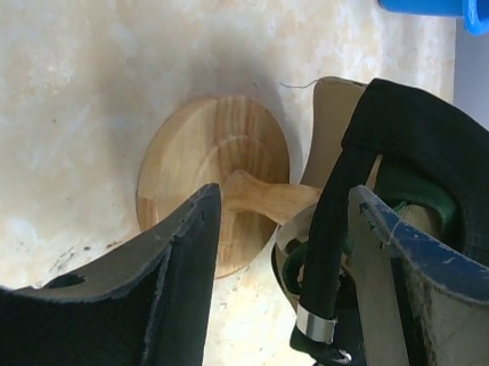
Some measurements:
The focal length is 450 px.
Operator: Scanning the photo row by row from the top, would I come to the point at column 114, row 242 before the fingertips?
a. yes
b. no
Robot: b. no
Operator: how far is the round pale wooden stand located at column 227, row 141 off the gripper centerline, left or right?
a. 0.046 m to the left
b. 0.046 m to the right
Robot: a. 0.046 m to the left
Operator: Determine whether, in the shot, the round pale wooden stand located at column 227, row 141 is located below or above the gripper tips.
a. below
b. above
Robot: b. above
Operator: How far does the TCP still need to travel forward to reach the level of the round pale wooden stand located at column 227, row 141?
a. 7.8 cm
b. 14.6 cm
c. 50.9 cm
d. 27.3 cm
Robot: b. 14.6 cm
